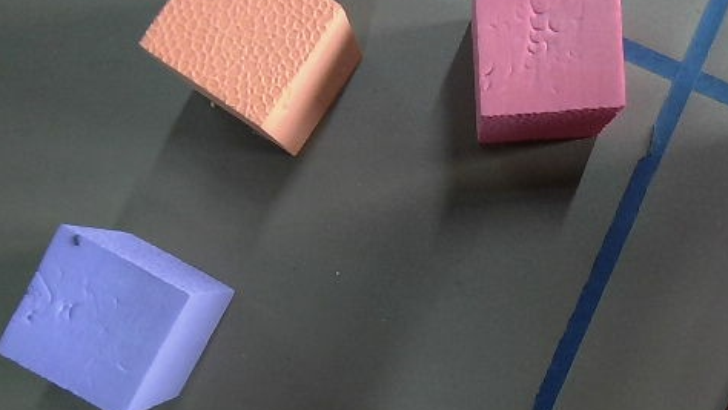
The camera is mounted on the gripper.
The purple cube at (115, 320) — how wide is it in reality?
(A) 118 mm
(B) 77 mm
B
